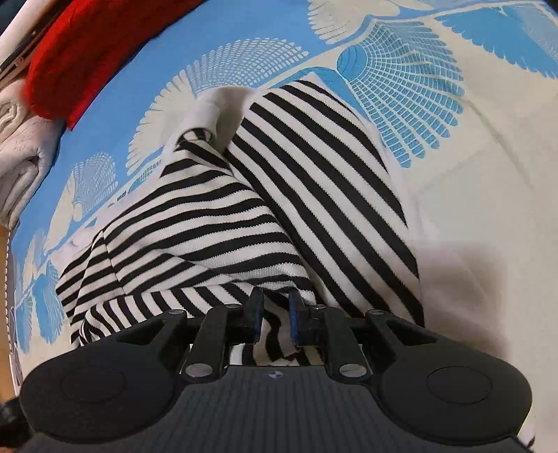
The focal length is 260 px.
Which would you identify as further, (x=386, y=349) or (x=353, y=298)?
(x=353, y=298)

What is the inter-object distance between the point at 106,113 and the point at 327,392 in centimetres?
59.2

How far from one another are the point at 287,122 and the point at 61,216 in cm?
47.1

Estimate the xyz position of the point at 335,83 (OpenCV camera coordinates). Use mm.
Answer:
(55, -141, 210)

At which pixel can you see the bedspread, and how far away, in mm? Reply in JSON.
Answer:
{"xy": [453, 174], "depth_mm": 151}

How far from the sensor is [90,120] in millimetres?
453

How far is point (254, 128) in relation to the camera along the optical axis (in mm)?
199

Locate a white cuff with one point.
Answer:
[216, 108]

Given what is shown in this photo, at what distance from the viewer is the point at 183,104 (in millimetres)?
298

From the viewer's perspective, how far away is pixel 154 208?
0.182 metres

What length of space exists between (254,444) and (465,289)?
0.157 m

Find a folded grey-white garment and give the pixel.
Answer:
[21,156]

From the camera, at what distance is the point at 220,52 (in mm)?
303

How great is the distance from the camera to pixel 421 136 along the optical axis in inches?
6.57

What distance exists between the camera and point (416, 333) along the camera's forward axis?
7.2 centimetres

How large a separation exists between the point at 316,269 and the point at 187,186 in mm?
108

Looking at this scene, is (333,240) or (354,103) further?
(354,103)

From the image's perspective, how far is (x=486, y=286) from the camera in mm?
125

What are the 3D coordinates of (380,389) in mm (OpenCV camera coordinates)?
(23, 35, 48)

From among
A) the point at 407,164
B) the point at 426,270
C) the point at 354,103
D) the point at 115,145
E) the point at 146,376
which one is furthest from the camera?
the point at 115,145
